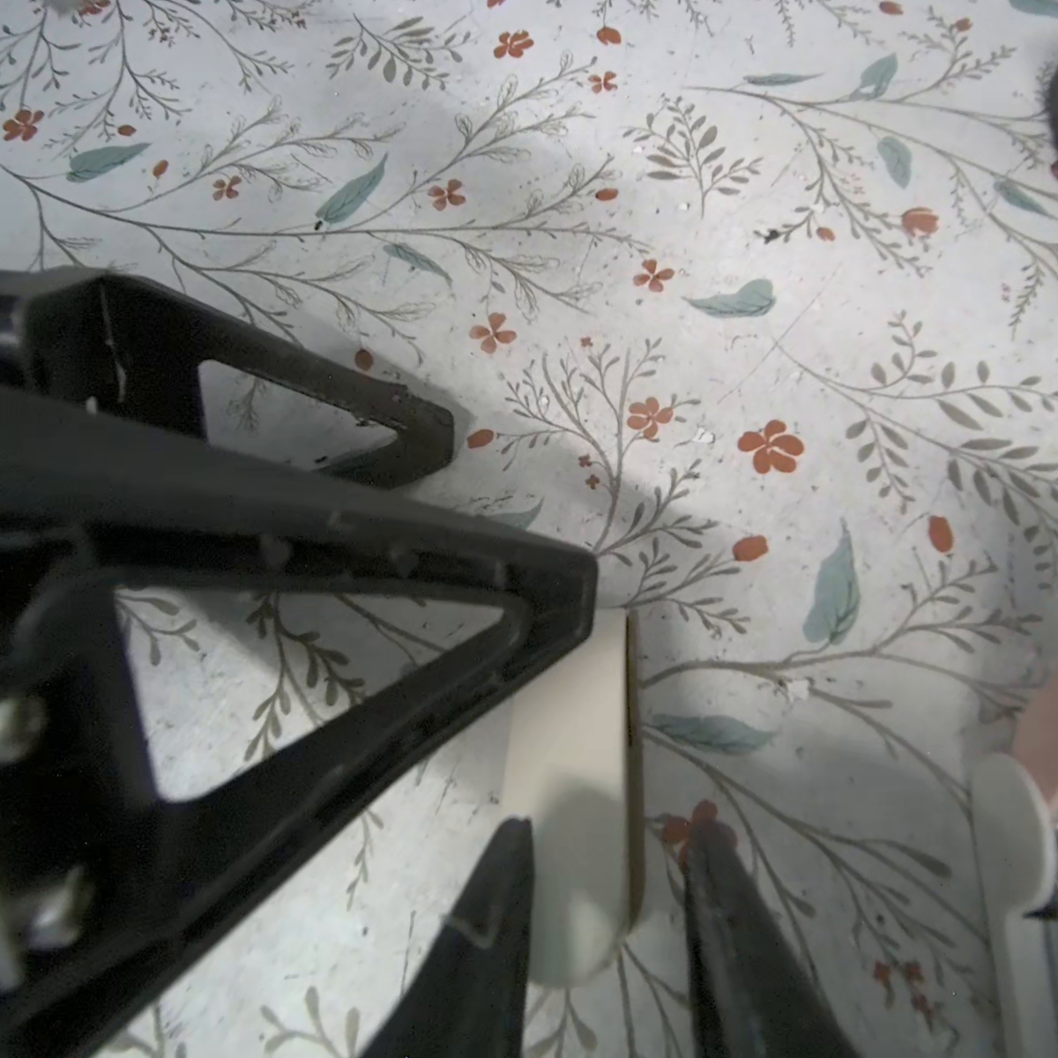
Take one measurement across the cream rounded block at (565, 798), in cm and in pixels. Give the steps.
Actual size ≈ 2.2 cm
Edge pixels: (502, 798), (627, 798)
Size in the image = 627 - 502 = 125 px
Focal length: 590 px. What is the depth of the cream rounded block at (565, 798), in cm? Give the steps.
Depth = focal length * actual size / size in the image = 590 * 2.2 / 125 = 10.4 cm
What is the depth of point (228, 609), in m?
0.163
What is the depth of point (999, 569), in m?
0.151
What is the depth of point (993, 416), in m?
0.166
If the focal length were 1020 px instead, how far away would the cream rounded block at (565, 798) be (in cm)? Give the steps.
Depth = focal length * actual size / size in the image = 1020 * 2.2 / 125 = 18.0 cm
